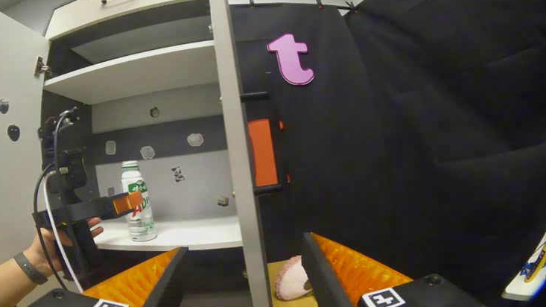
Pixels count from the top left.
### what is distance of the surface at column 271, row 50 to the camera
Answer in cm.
97.4 centimetres

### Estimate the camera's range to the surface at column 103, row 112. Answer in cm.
67.1 centimetres

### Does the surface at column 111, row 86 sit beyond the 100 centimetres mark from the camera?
no

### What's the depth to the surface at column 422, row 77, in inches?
31.3 inches

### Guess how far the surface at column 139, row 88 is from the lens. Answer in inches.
23.8 inches

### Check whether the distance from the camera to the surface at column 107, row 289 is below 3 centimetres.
no

